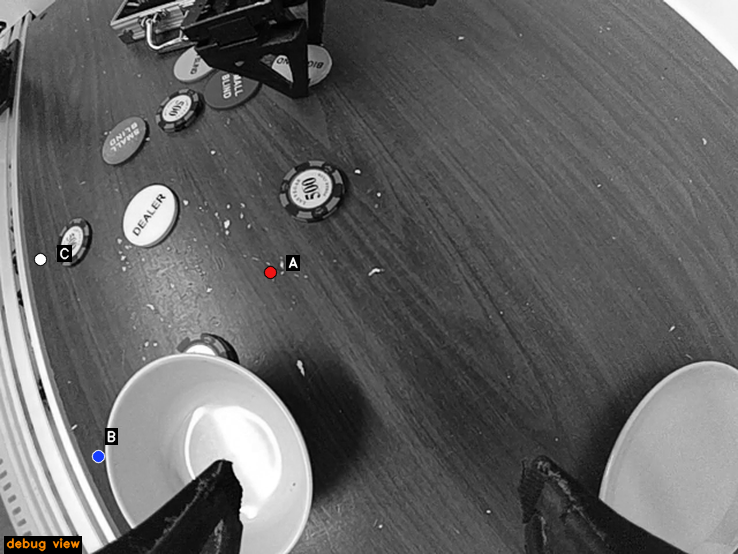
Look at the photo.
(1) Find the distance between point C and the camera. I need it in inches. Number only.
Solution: 9.8
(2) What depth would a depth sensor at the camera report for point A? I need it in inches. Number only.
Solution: 9.0
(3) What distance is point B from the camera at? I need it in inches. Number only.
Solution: 8.0
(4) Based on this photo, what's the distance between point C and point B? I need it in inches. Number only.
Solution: 6.8
